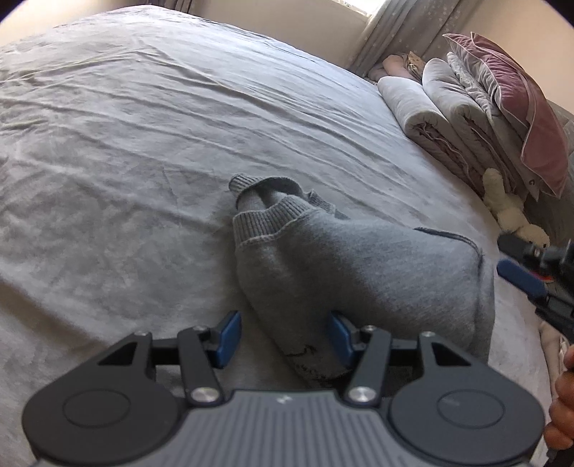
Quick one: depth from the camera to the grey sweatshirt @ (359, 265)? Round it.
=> Estimated at 13 cm.
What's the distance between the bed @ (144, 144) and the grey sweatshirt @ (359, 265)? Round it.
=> I'd say 22 cm.
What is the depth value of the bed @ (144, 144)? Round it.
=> Roughly 22 cm.
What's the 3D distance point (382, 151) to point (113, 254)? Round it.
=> Close to 48 cm.
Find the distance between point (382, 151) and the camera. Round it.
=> Depth: 46 cm.
